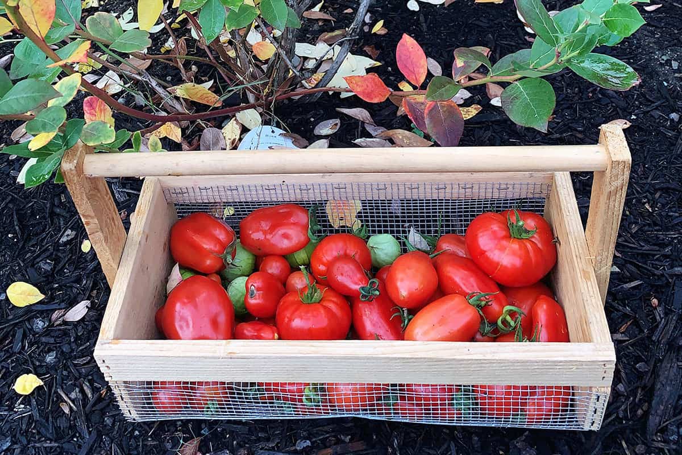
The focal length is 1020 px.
(1) Please report the distance between the lens and the basket corner post near 607,204. (in millimeters)
Solution: 849 millimeters from the camera.
(2) Please report the distance between the lens and the red tomato near 512,246. (in millimeters)
Solution: 928 millimeters from the camera.
(3) Please report the distance between the lens and the green tomato near 239,264. (in millimeters)
Solution: 1017 millimeters from the camera.
(4) Please report the distance between the lens and the spot at pixel 53,352. (in millimeters)
Solution: 1054 millimeters from the camera.
(5) Please report the distance between the lens and the spot at pixel 662,267. (in millimeters)
Solution: 1091 millimeters from the camera.
(6) Please report the distance between the lens and the spot at pixel 374,309. (in millimeters)
Solution: 936 millimeters from the camera.
(7) From this vantage point, how far off is the spot at pixel 331,311 (millimeters)?
Solution: Around 920 millimeters.
(8) In the actual world, the red tomato near 512,246 is how far from the green tomato near 239,264 (millimeters)?
Solution: It's about 274 millimeters.
